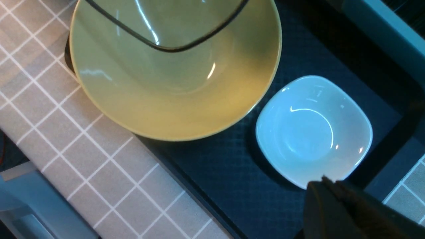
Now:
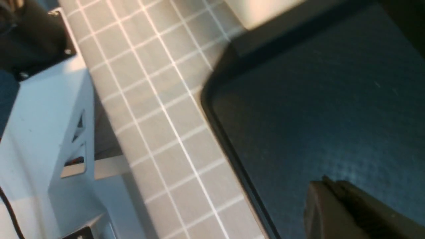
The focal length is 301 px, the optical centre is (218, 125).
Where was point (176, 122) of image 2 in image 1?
[51, 90]
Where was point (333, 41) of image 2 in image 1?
out of view
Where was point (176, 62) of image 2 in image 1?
[33, 33]
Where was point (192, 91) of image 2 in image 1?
[57, 57]
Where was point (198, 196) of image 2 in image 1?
[92, 150]
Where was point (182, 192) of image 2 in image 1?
[75, 152]
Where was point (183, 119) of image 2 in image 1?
[57, 85]
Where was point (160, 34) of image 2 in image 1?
[10, 11]
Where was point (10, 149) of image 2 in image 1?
out of view
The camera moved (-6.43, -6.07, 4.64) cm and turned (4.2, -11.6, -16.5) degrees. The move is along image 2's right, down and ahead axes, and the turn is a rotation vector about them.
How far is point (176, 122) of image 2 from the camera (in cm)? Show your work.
In image 1: (51, 90)
Lens distortion: small
Without the rotation = (51, 90) rotated by (-4.2, 11.6, 16.5) degrees = (136, 80)
Disparity in y = 80 - 122 = -42 px
Pixels from centre = 80 - 125 = -45 px
Depth = (focal length · move down - pixels from centre · move ahead) / disparity = (301 · (-6.07) - (-45) · 4.64) / (-42) = (-1827.07 - (-208.8)) / (-42) = -1618.27 / (-42) = 38.5 cm
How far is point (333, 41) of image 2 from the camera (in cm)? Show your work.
In image 1: out of view, so can't triangulate
Depth ≈ 38.5 cm
